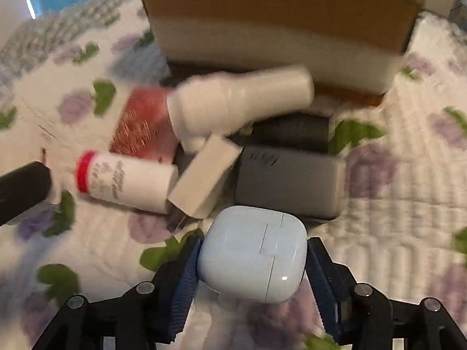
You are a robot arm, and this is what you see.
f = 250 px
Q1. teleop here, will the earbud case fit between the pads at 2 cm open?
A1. no

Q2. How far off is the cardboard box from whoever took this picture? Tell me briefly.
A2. The cardboard box sits about 13.8 cm away.

